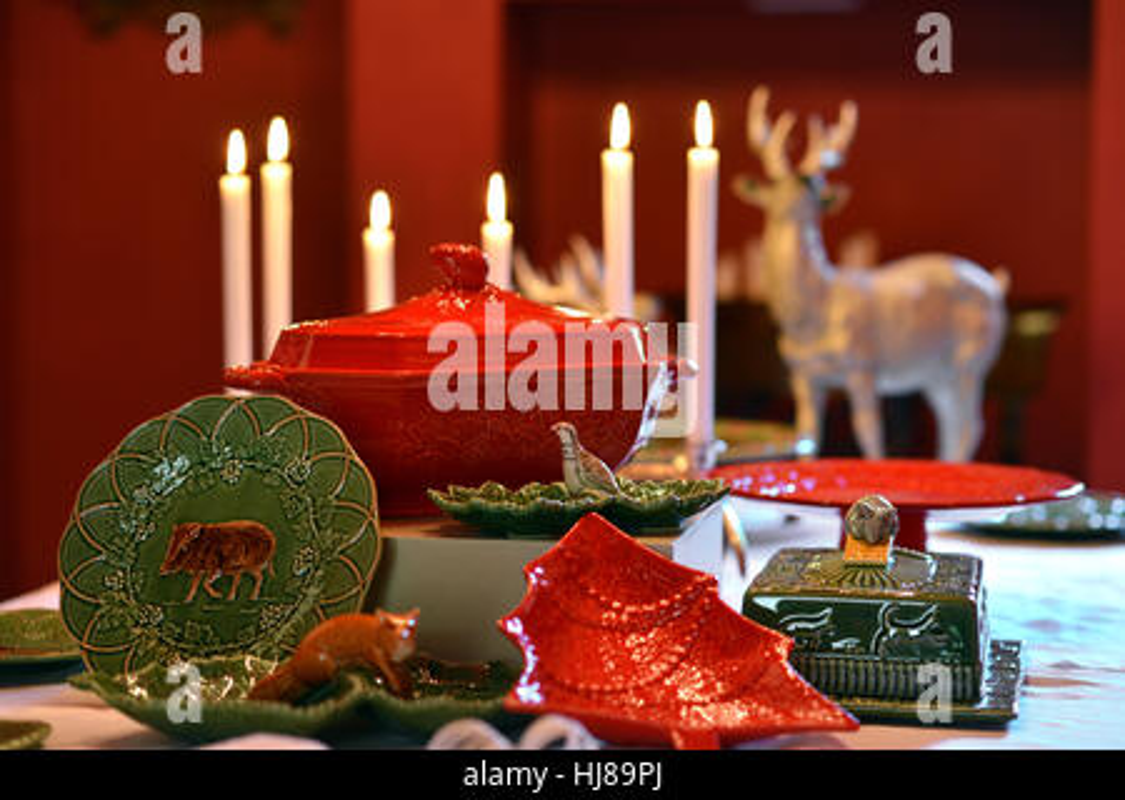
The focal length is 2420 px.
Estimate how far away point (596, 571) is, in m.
1.581
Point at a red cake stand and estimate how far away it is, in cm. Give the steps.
Pixel: (898, 488)
Edge pixels: (713, 473), (1078, 488)
Apparent span = √((1078 − 713)² + (488 − 473)²) = 365 px
Physical span ≈ 31.8 cm
Depth = focal length × physical span ÷ apparent span = 2420 × 31.8 ÷ 365 = 210.8 cm
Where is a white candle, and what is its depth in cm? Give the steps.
Pixel: (703, 276)
Edge pixels: (701, 101), (703, 466)
Apparent span = √((703 − 701)² + (466 − 101)²) = 365 px
Physical span ≈ 31.9 cm
Depth = focal length × physical span ÷ apparent span = 2420 × 31.9 ÷ 365 = 211.5 cm
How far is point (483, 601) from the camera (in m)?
1.657
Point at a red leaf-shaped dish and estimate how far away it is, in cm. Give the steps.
Pixel: (651, 651)
Edge pixels: (523, 598), (853, 728)
Apparent span = √((853 − 523)² + (728 − 598)²) = 355 px
Physical span ≈ 22.5 cm
Depth = focal length × physical span ÷ apparent span = 2420 × 22.5 ÷ 355 = 153.4 cm
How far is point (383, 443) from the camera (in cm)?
175.5
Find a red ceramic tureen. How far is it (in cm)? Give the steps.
Pixel: (466, 386)
Edge pixels: (226, 376), (666, 386)
Apparent span = √((666 − 226)² + (386 − 376)²) = 440 px
Physical span ≈ 32.0 cm
Depth = focal length × physical span ÷ apparent span = 2420 × 32.0 ÷ 440 = 176.0 cm
